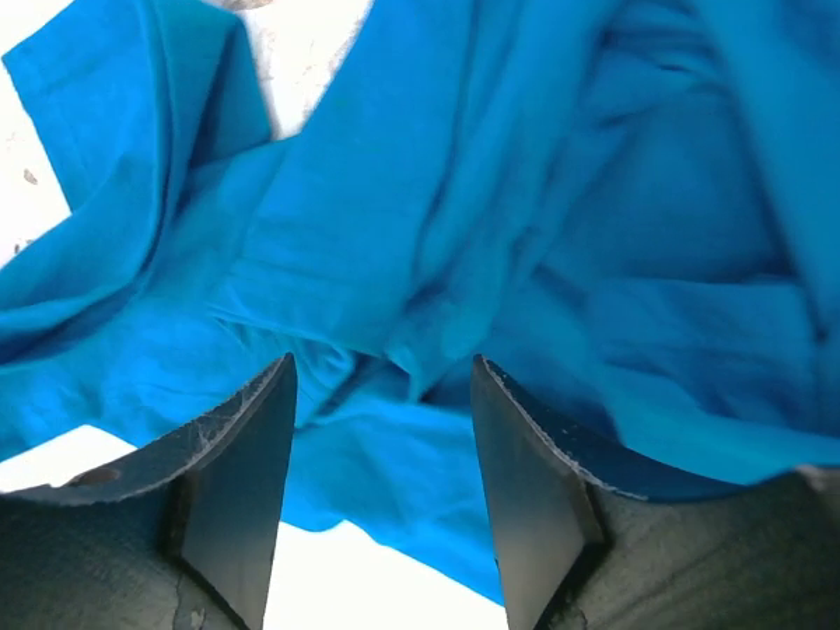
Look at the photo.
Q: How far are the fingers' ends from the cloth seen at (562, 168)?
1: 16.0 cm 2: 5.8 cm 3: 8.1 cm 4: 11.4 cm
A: 3
